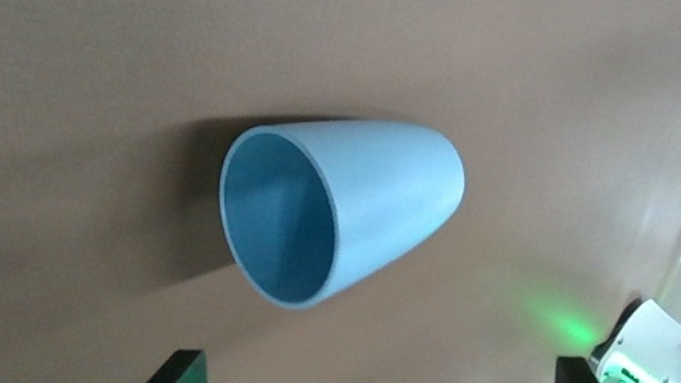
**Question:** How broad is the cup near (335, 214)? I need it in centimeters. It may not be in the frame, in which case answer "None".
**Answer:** Approximately 7.2 cm

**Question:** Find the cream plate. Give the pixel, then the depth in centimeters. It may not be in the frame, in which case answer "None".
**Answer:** None

